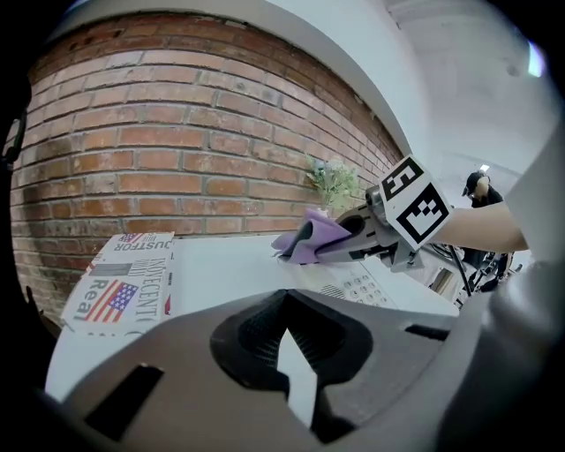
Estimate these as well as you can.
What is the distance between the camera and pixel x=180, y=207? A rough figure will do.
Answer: Roughly 305 millimetres.
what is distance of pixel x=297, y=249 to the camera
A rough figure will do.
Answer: That's 215 millimetres.
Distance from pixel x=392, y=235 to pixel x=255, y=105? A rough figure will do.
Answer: ~447 millimetres
